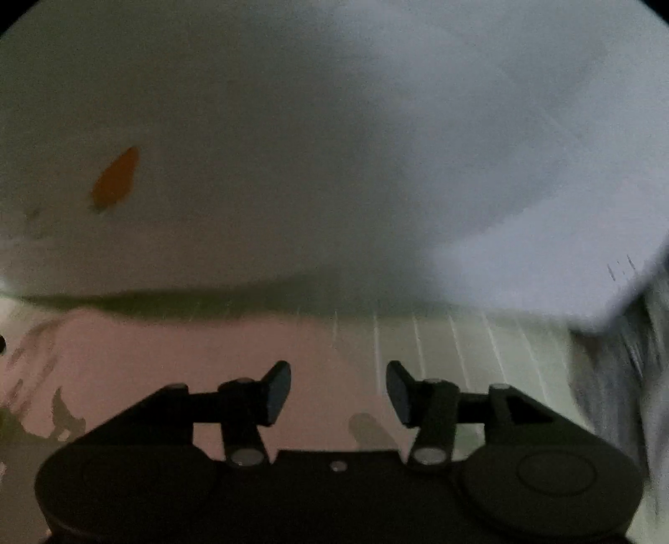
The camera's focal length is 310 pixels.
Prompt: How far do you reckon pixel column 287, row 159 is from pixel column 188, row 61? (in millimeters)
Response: 90mm

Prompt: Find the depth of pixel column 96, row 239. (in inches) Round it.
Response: 8in

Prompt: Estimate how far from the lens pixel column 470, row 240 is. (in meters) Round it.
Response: 0.25m

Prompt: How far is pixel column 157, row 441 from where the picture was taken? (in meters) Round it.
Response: 0.06m

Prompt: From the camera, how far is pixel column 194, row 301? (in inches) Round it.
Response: 12in

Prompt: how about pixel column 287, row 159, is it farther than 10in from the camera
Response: no

